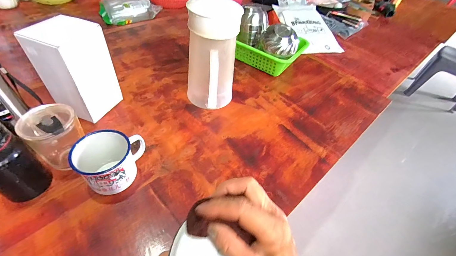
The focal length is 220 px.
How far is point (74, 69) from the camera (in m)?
0.458
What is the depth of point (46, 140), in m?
0.387
